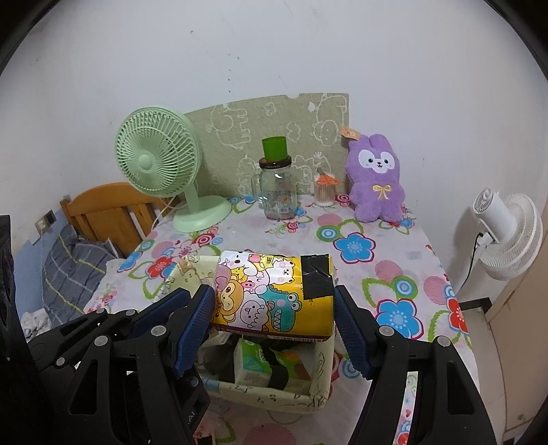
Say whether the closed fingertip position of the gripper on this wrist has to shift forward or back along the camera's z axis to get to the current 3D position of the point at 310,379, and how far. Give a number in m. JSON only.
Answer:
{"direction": "forward", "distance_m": 0.039}

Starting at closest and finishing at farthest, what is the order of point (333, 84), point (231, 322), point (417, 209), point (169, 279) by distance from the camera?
point (231, 322)
point (169, 279)
point (333, 84)
point (417, 209)

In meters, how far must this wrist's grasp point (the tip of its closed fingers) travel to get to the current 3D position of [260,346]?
0.11

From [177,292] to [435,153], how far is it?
0.67 metres

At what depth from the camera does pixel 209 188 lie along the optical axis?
642mm

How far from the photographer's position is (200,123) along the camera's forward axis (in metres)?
0.52

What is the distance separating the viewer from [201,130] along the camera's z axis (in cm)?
53.2

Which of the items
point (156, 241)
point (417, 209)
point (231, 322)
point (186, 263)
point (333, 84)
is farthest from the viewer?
point (417, 209)

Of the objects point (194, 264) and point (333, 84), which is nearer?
point (194, 264)

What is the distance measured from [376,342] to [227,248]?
1.291 ft

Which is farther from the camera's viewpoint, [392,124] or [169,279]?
[392,124]

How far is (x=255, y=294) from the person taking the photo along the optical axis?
0.11 m

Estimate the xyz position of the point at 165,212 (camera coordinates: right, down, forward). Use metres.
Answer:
(-0.370, -0.075, 0.662)

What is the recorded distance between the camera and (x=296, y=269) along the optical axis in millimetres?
122

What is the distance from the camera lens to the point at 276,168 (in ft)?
1.38

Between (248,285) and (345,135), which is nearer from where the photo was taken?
(248,285)

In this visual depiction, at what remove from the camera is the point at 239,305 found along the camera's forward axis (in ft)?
0.37

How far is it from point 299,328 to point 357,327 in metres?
0.03

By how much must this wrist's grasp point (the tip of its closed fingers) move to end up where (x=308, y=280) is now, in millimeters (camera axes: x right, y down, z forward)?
(19, -11, -13)

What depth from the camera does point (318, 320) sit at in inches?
3.97

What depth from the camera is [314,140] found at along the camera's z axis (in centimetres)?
50.6

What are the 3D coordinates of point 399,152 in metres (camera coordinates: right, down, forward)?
(0.345, -0.224, 0.468)

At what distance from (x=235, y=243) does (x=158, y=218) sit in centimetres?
48.1

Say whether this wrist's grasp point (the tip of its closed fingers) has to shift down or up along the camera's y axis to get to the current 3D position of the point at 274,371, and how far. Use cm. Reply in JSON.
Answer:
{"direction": "down", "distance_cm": 9.0}

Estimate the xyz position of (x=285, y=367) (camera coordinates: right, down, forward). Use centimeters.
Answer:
(1.2, 12.9, 17.5)

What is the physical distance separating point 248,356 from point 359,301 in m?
0.19

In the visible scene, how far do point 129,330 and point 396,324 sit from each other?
0.31 meters
